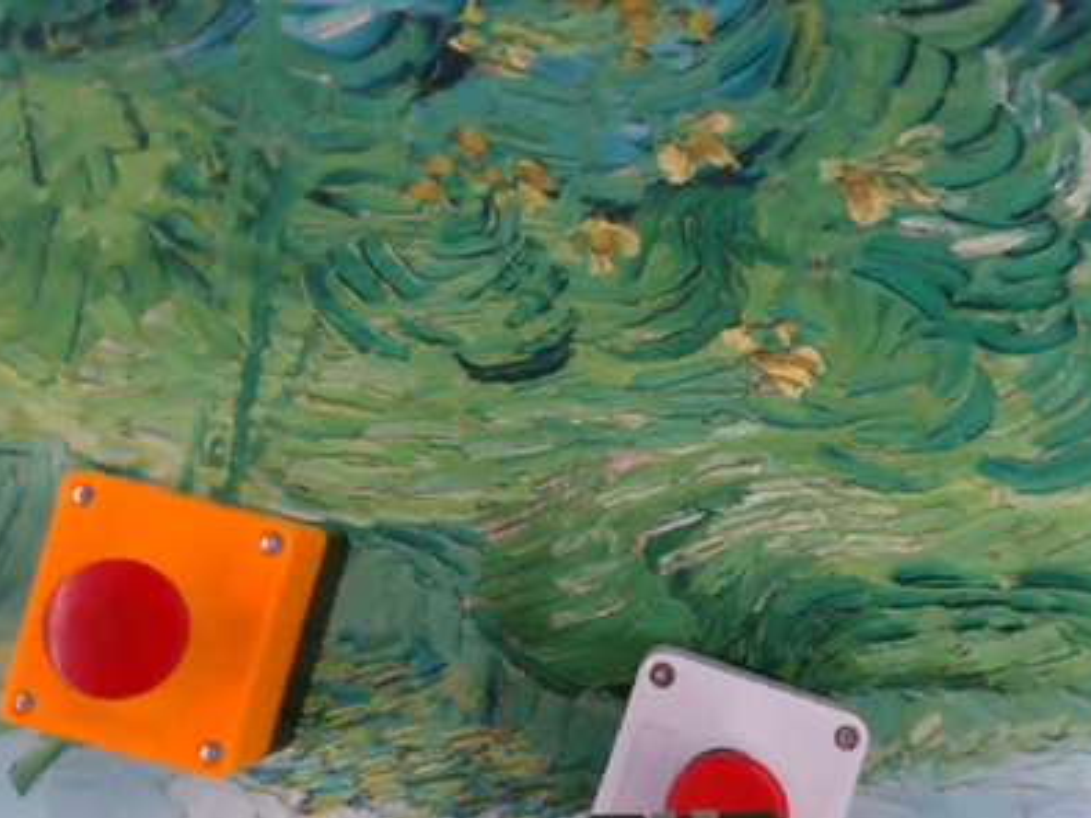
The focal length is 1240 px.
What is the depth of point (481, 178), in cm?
44.6
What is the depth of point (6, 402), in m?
0.442
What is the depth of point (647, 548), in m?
0.441
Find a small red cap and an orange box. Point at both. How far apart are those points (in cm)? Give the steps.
Small red cap: at (725, 783), depth ≈ 33.1 cm
Orange box: at (172, 590), depth ≈ 35.6 cm
Difference in the image plane ≈ 16.4 cm
Depth difference = 35.6 - 33.1 = 2.5 cm
Distance = sqrt(difference in the image plane^2 + depth difference^2) = sqrt(16.4^2 + 2.5^2) = 16.6 cm
